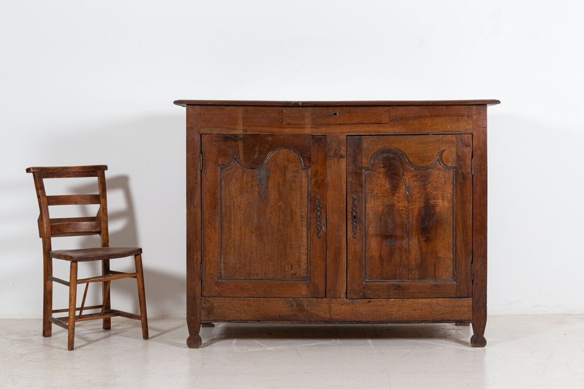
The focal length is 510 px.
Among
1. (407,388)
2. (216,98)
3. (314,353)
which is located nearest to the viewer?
(407,388)

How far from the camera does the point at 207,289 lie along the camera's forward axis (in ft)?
8.70

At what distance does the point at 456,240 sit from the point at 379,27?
151cm

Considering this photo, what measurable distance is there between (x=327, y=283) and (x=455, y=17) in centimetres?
195

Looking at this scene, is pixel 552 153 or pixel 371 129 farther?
pixel 552 153

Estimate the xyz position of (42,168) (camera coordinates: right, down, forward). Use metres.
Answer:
(-1.42, -0.15, 2.90)

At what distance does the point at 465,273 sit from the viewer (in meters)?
2.64

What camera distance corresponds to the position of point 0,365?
2451 millimetres

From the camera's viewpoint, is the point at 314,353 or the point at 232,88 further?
the point at 232,88

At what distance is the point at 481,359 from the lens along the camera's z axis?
8.19 ft

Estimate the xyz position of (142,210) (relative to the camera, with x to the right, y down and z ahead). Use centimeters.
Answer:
(-98, 10, 334)

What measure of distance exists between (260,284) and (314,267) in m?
0.30

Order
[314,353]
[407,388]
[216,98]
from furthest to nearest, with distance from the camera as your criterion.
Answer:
[216,98] → [314,353] → [407,388]

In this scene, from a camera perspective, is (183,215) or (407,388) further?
(183,215)

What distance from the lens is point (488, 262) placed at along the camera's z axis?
333 cm

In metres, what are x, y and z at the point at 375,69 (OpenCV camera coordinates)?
(0.54, -0.82, 3.31)

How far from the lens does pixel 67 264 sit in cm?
334

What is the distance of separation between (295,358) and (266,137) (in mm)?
1122

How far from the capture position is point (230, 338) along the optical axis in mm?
2871

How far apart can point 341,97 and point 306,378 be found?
181 cm

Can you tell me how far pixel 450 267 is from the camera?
2.65m

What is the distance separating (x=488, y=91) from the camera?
331 centimetres

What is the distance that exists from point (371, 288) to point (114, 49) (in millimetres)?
2223
